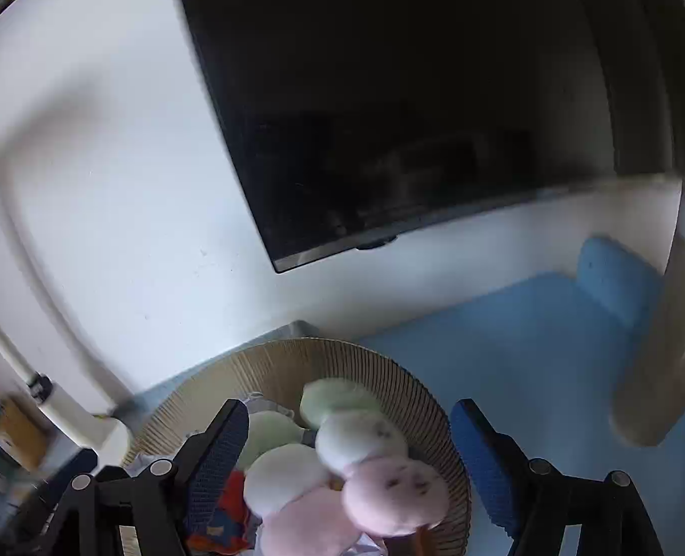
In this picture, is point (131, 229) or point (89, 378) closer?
point (131, 229)

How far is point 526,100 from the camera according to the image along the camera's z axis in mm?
109

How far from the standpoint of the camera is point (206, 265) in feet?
0.717

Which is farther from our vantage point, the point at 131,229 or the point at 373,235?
the point at 131,229

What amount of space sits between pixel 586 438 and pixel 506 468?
6.67 inches

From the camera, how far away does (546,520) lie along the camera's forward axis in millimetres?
39

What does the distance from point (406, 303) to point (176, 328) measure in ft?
0.661

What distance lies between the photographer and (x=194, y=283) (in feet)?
0.740

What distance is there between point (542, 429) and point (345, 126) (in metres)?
0.223

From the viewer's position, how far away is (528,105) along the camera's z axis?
11.1 centimetres

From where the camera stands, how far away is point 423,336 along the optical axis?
0.278 metres

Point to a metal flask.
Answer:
[680, 357]

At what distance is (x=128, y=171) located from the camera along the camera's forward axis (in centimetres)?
17.3

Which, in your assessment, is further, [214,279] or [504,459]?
[214,279]

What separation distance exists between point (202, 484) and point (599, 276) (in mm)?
356

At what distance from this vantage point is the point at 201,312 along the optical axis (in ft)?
0.787

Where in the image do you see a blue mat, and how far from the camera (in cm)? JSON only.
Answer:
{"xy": [520, 342], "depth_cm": 24.0}

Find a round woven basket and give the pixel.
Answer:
(263, 367)

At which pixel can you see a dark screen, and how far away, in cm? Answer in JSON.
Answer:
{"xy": [419, 116], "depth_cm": 10.8}

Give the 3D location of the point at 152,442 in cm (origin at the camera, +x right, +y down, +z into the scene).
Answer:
(-14.4, 11.7, 17.7)

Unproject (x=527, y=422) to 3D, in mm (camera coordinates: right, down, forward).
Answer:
(134, 99, 178)
